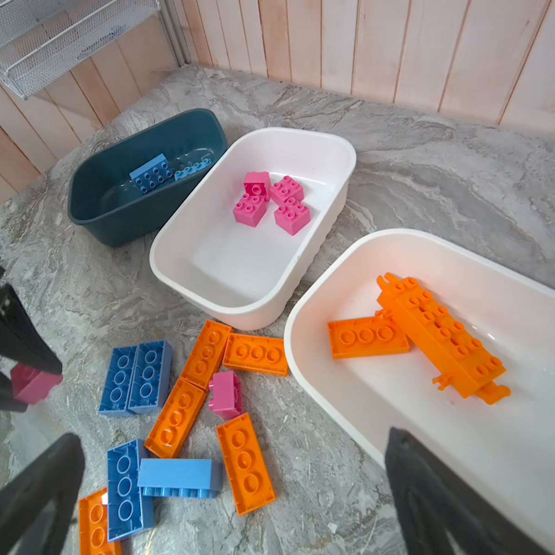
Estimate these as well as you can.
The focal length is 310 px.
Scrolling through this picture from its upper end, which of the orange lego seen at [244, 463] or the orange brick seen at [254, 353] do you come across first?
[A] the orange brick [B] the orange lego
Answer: [A]
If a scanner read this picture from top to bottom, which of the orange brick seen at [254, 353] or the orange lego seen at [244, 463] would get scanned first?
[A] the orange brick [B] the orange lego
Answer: [A]
